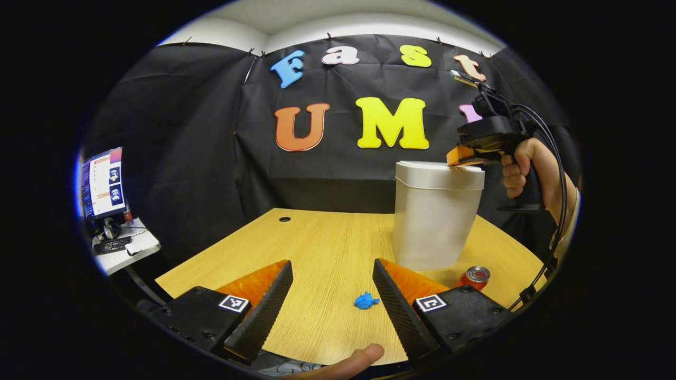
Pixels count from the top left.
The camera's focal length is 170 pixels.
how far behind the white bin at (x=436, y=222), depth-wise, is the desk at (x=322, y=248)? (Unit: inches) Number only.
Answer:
6.5
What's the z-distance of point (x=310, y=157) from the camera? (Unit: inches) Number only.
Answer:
29.8
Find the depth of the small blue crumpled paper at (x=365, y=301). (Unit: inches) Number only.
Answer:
9.2
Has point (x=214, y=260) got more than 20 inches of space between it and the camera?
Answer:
Nope
